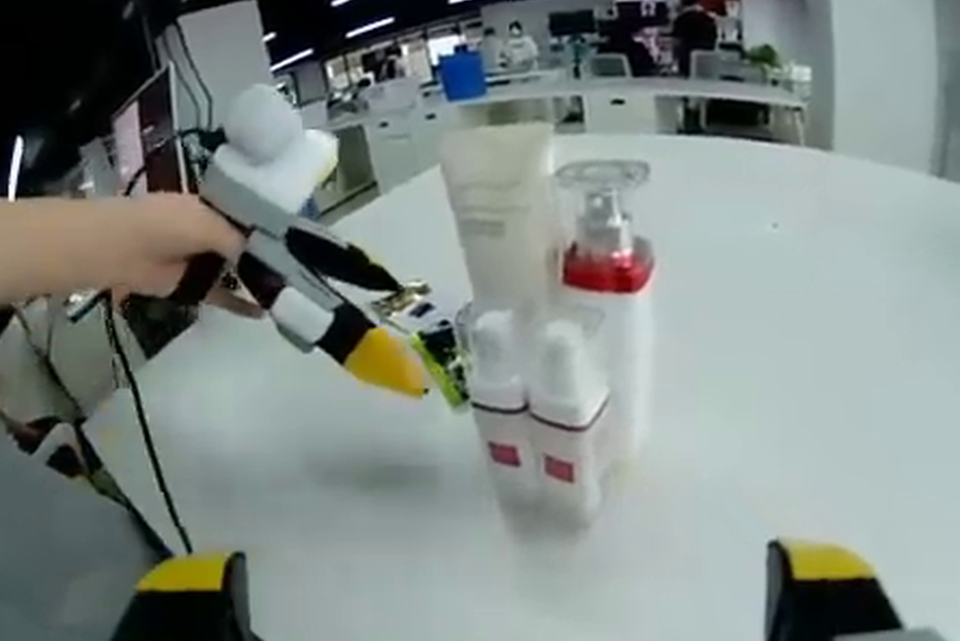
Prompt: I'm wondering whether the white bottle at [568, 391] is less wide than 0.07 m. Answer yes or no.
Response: yes

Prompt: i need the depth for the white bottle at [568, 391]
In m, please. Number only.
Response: 0.173

